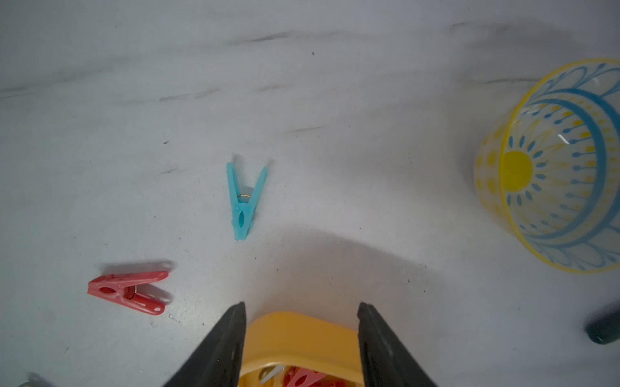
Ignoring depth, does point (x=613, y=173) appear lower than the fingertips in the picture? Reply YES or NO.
NO.
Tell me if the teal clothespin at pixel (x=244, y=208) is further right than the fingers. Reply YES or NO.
NO.
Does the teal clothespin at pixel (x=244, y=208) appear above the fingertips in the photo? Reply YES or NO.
YES.
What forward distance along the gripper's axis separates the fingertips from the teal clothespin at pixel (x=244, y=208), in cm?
8.2
